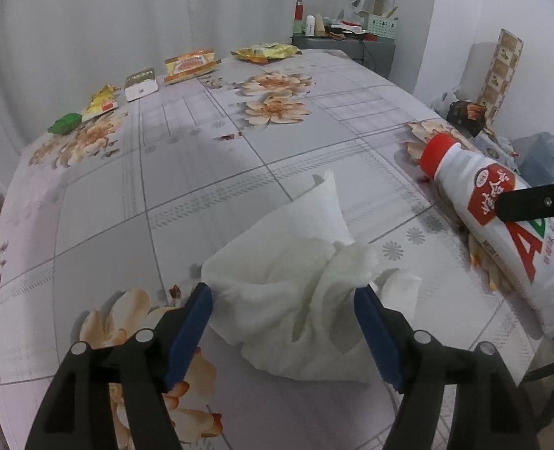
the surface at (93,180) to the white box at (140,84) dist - 20.0 cm
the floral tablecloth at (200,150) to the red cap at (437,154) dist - 19.9 cm
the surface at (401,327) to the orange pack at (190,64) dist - 44.4 cm
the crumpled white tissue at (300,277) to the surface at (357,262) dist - 3.0 cm
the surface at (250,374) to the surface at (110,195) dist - 18.2 cm
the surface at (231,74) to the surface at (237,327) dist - 36.2 cm
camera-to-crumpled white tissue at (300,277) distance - 11.9 cm
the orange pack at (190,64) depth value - 33.1 cm
